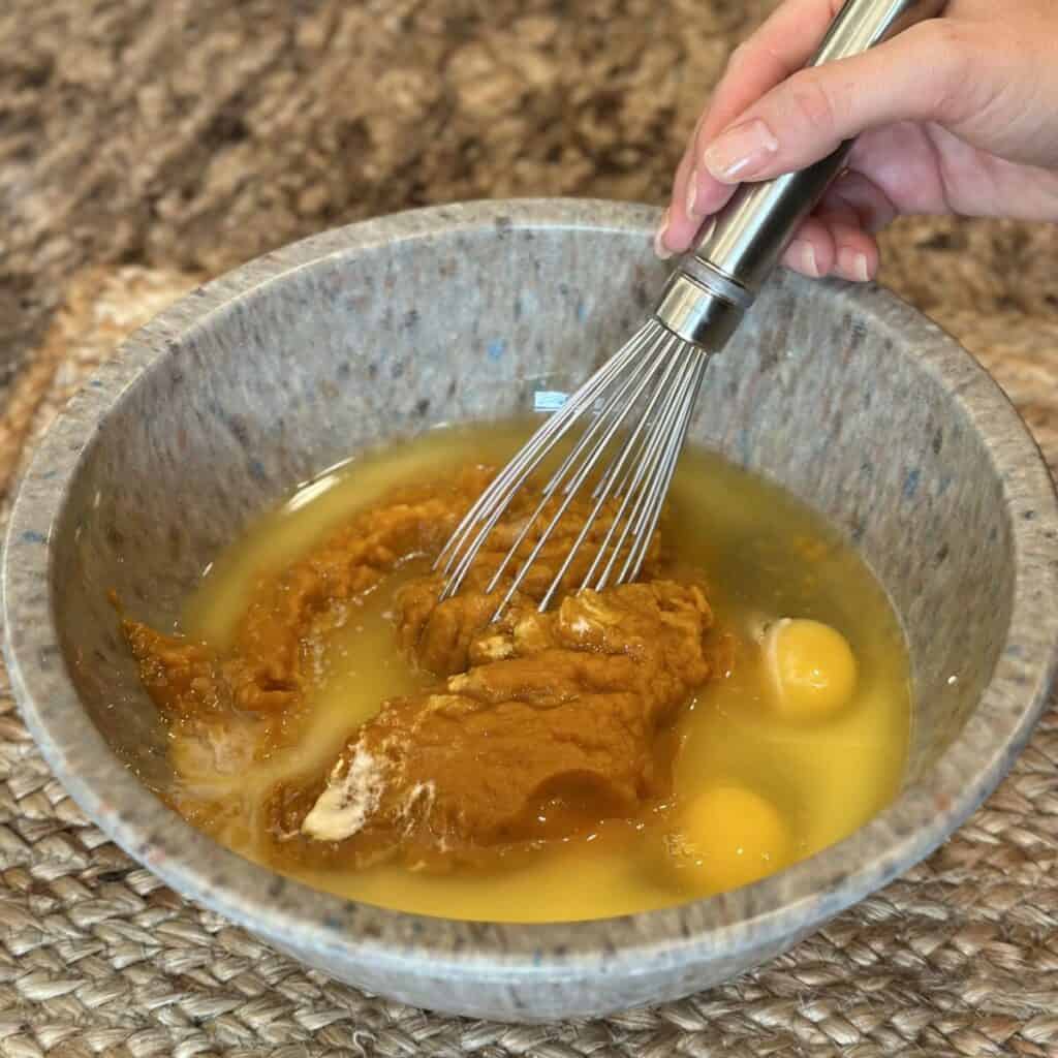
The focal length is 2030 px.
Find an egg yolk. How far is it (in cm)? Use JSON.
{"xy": [729, 839], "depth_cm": 55.3}
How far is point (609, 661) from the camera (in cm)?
56.5
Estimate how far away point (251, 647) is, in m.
0.597
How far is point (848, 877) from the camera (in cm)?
46.7
